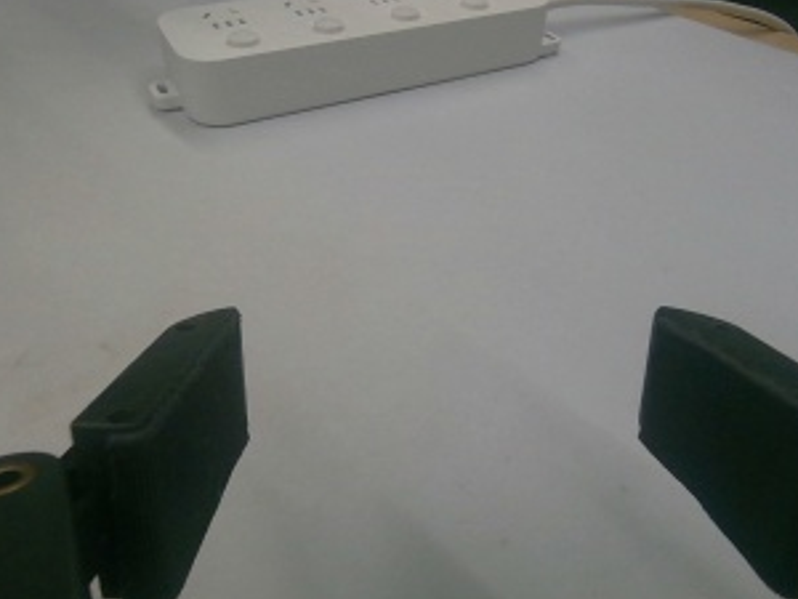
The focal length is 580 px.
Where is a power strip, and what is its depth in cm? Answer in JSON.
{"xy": [280, 54], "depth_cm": 25.7}
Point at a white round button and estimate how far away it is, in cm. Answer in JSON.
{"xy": [328, 25], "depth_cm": 27.1}
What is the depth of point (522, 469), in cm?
14.9
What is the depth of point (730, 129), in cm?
28.1
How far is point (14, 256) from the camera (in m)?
0.20
